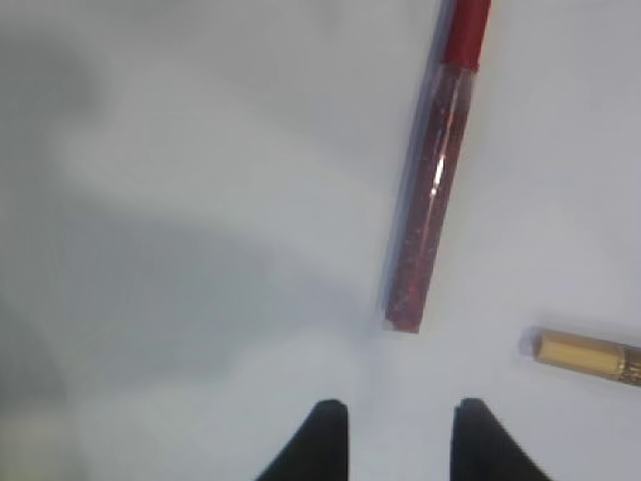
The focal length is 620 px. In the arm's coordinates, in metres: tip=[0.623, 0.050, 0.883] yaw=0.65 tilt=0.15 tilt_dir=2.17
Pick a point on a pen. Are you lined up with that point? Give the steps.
Pen: pixel (460, 61)
Where the gripper would land: (394, 299)
Offset right in the image: about 0.021 m
Offset up in the image: about 0.084 m
Image right, in the arm's axes = (cos(yaw), sin(yaw)) = (cos(0.65), sin(0.65)) = (0.796, 0.605)
Image up, in the arm's axes = (-sin(yaw), cos(yaw)) = (-0.605, 0.796)
Move = offset right * image right + offset up * image up = 0.021 * (0.796, 0.605) + 0.084 * (-0.605, 0.796) = (-0.034, 0.080) m
New position = tip + move = (0.623, 0.050) + (-0.034, 0.080) = (0.589, 0.130) m
Distance to move = sqrt((-0.034)^2 + 0.080^2) = 0.087 m
Lined up (within 0.02 m)? 0.087 >= 0.02, so no
